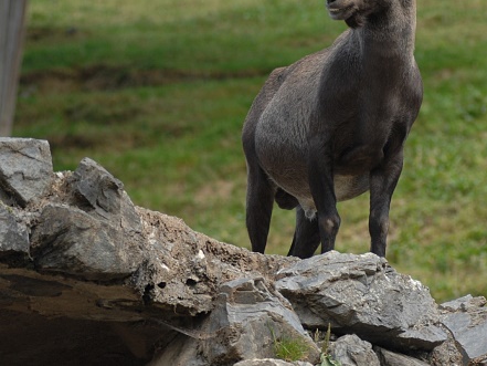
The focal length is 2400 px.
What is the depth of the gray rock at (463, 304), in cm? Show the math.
Edge pixels: (441, 308), (485, 298)
True size: about 25.6 cm
Apparent size = sqrt((485 - 441)^2 + (308 - 298)^2) = 45 px
Distance = focal length * true size / apparent size = 2400 * 25.6 / 45 = 1365.3 cm
